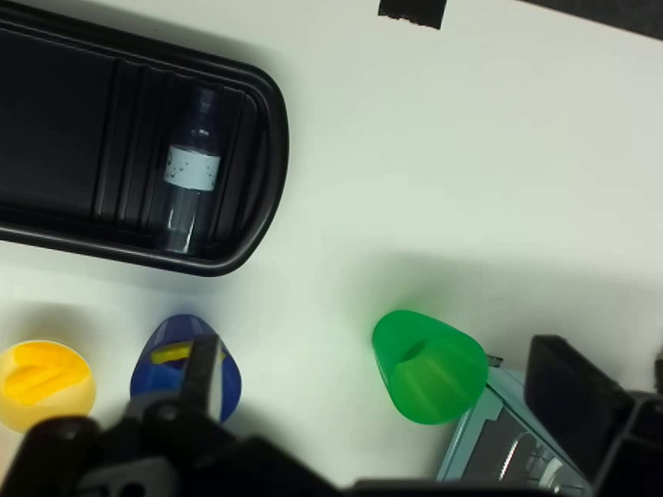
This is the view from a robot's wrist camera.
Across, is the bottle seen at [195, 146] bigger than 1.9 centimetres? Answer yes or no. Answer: Yes.
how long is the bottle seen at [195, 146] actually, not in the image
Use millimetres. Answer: Approx. 119 millimetres.
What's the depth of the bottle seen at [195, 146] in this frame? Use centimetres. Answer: Approx. 39.1 centimetres.
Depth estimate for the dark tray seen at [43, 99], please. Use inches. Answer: Approx. 15.6 inches.
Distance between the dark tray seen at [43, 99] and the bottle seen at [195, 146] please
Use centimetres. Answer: Approx. 11.2 centimetres.
